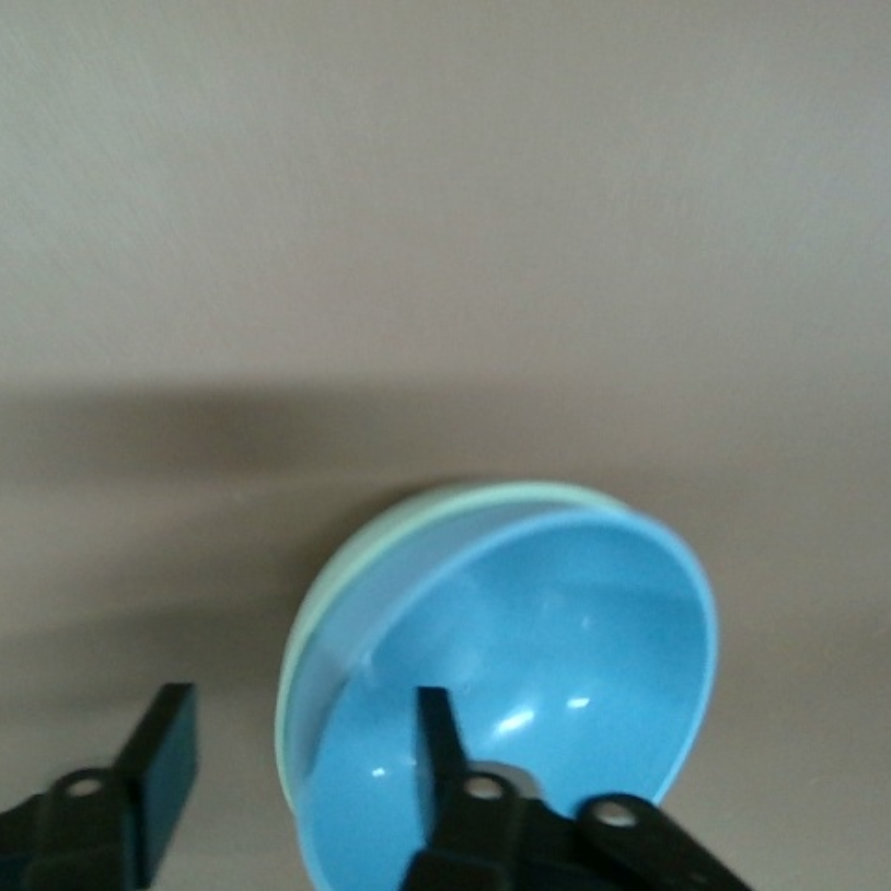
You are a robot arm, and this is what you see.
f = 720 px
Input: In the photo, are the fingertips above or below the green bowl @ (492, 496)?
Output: In the photo, the fingertips are below the green bowl @ (492, 496).
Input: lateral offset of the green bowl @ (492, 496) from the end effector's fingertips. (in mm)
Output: My estimate is 54 mm to the right.
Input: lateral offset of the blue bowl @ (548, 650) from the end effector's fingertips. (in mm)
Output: My estimate is 77 mm to the right.
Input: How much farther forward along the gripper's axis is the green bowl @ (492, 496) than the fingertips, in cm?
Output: Approximately 6.0 cm.
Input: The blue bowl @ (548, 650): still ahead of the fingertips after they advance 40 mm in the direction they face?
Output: yes
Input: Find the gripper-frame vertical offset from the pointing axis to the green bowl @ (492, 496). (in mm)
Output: Move 44 mm up.
